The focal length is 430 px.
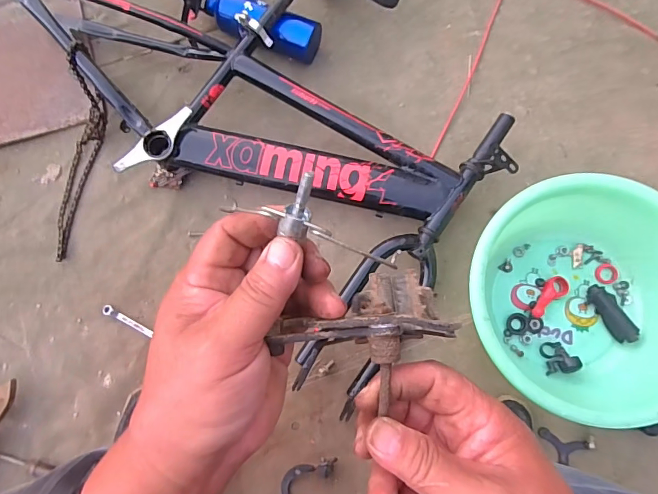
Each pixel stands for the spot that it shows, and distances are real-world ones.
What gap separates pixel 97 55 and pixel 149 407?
84.5cm

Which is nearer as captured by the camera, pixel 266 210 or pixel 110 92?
pixel 266 210

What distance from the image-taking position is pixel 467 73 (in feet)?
2.743

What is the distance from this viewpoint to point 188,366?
0.619ft

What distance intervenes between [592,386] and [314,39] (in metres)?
0.731

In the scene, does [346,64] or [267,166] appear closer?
[267,166]

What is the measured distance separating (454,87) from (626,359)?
54.3 cm

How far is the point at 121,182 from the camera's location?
762 mm

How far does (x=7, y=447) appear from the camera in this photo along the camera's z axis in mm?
665

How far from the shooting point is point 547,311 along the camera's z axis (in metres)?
0.725

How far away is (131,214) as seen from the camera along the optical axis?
0.756 metres

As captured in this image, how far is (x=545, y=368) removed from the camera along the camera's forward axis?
0.682m

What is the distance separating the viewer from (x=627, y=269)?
2.364ft

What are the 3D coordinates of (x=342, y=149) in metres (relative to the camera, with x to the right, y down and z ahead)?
(0.022, -0.173, 0.790)

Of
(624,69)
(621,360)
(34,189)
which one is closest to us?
(621,360)

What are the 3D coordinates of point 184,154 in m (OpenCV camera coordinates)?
(-0.240, -0.150, 0.709)

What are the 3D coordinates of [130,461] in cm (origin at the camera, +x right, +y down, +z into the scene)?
(-9.4, 10.2, 19.3)

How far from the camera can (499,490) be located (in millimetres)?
183

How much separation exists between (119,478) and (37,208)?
72.2 cm

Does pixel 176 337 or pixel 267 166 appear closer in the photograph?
pixel 176 337

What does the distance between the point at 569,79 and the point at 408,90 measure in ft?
0.990

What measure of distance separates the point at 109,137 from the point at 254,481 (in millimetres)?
654

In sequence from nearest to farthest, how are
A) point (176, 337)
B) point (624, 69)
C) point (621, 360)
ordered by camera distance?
point (176, 337) < point (621, 360) < point (624, 69)
